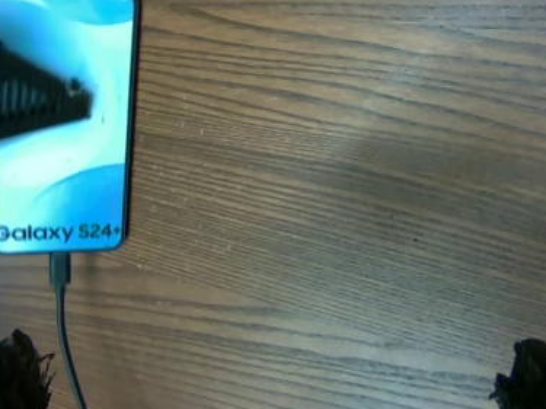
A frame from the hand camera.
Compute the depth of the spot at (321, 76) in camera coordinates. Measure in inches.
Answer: 9.4 inches or so.
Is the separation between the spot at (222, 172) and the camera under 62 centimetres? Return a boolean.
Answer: true
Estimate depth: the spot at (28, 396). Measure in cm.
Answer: Looks like 9.0 centimetres.
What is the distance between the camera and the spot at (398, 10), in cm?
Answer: The spot at (398, 10) sits about 21.7 centimetres away.
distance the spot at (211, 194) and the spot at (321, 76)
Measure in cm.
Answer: roughly 9.3 centimetres
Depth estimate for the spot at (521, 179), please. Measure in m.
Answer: About 0.215 metres.
